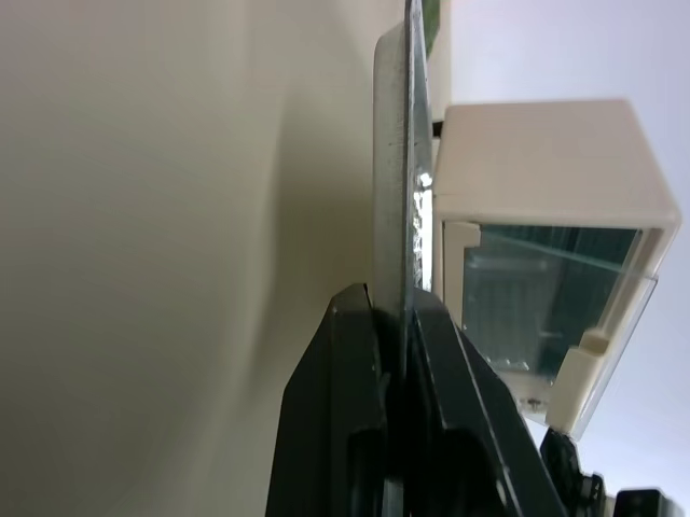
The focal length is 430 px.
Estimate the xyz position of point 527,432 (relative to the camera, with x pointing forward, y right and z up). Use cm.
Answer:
(6.0, 2.6, -2.5)

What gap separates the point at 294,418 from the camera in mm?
62

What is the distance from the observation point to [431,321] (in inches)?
2.73

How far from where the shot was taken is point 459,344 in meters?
0.066

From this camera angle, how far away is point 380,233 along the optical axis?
74 mm

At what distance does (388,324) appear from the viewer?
7.1 cm

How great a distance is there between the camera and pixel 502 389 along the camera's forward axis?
62 mm

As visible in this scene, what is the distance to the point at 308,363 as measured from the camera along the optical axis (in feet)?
0.220

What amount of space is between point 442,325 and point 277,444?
3.1cm

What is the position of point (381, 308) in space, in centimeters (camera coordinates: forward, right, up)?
(7.4, 0.6, -0.8)

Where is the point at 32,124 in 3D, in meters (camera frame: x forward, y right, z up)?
(0.062, -0.046, 0.020)

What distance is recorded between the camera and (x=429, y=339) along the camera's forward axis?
6.6 cm

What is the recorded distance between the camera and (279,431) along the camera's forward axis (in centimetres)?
6.1
